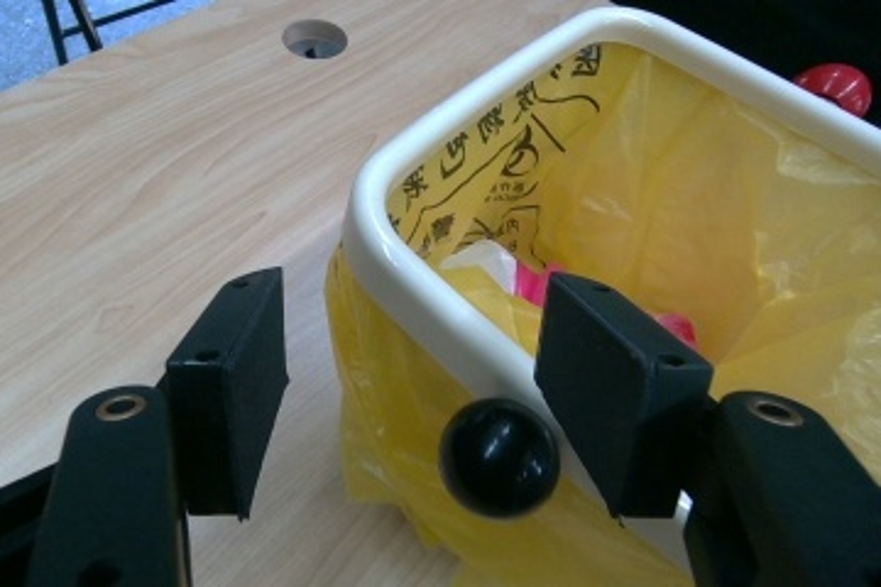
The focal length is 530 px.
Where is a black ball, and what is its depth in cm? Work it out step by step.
Position in the image: (500, 456)
Endpoints: (441, 458), (559, 458)
Size in pixels = 559 - 441 = 118 px
Actual size ≈ 2.0 cm
Distance = focal length × actual size / size in pixels = 530 × 2.0 / 118 = 9.0 cm
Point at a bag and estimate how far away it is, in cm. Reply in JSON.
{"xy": [703, 221], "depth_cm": 21.5}
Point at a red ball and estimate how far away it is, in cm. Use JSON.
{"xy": [838, 84], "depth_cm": 18.4}
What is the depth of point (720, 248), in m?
0.214
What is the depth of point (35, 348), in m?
0.259
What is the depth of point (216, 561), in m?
0.220
